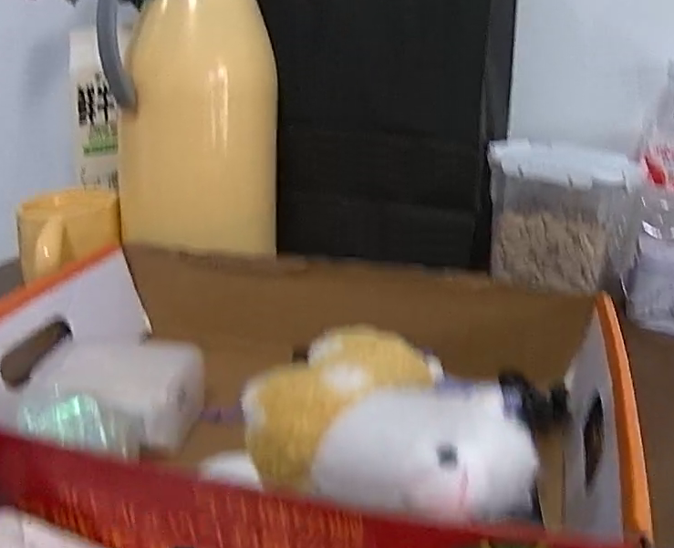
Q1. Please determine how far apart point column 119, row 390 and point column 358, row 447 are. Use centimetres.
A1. around 14 cm

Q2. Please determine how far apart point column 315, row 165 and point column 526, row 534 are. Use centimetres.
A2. around 50 cm

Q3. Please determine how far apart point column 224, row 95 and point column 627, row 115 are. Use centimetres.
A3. around 38 cm

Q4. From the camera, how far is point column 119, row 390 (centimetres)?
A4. around 32 cm

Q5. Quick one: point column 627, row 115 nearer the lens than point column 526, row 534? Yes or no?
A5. no

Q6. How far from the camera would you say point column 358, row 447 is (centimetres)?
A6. around 24 cm

